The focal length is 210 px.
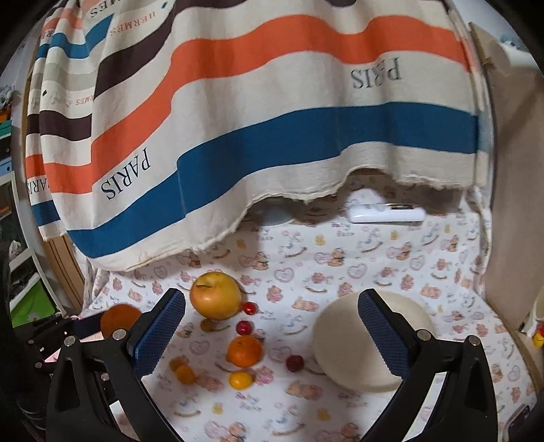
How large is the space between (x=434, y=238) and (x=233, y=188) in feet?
1.208

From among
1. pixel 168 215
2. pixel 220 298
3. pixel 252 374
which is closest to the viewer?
pixel 252 374

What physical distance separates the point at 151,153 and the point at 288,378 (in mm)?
376

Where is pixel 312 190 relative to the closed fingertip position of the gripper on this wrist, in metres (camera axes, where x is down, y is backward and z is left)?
(-0.084, -0.121, -0.049)

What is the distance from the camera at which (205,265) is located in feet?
1.262

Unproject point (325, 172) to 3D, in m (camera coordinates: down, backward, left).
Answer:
(-0.069, -0.243, -0.066)

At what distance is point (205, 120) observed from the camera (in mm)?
203

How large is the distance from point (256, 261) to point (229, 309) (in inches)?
3.78

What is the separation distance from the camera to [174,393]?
204 millimetres

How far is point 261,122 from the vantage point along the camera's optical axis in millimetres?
249

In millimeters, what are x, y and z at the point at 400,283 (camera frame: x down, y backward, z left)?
(107, -346, -253)

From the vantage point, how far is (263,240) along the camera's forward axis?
1.139ft

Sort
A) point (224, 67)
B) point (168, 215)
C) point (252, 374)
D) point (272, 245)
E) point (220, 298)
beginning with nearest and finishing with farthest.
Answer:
point (224, 67) → point (252, 374) → point (168, 215) → point (220, 298) → point (272, 245)

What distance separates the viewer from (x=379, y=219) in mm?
304

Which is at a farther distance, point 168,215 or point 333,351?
point 168,215

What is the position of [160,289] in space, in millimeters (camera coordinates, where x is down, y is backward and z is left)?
(136, -409, 252)

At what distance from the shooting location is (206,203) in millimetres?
227

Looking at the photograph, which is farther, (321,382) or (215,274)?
(215,274)

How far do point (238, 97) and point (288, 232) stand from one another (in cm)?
21.9

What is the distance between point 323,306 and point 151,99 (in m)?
0.451

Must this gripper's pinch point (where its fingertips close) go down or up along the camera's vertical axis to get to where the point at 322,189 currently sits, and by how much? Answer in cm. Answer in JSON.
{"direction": "up", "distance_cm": 8.5}

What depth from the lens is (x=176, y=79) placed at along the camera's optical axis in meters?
0.183

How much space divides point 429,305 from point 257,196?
0.387m

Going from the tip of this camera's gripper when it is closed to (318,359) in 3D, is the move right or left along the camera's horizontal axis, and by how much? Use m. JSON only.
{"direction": "right", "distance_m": 0.059}

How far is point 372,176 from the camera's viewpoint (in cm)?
41.0

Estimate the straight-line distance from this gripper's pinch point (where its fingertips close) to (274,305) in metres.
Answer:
0.264

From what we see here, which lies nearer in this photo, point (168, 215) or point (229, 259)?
point (168, 215)
